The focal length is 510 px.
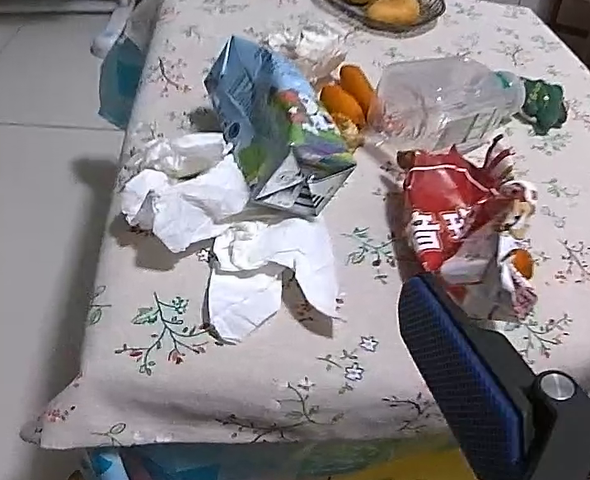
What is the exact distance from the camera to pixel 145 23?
572mm

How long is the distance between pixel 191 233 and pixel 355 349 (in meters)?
0.104

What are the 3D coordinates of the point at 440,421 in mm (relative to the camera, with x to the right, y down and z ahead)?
(82, 101, 261)

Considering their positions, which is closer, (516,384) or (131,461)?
(516,384)

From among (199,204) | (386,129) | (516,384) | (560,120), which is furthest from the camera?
(560,120)

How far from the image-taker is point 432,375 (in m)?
0.106

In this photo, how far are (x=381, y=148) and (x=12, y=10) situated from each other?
1440mm

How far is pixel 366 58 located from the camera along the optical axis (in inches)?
18.03

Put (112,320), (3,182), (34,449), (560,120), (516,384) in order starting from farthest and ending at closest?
(3,182), (34,449), (560,120), (112,320), (516,384)

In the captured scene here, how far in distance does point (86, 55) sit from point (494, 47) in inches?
41.04

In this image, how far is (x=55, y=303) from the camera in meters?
0.718

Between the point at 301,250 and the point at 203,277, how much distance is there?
54mm

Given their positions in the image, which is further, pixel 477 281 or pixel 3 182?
pixel 3 182

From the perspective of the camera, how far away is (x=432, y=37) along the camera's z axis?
51.1 cm

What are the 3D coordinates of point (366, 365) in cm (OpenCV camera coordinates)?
(3.7, 6.3, 24.7)

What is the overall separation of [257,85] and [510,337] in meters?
0.215

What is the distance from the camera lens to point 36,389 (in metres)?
0.628

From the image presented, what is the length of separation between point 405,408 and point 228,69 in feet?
0.767

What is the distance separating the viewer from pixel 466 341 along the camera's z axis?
3.79 inches

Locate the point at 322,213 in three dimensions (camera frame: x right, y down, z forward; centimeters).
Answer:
(1.7, -1.6, 31.6)

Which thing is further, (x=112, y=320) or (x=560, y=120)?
(x=560, y=120)

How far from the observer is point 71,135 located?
96.4cm

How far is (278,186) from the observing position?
266 mm
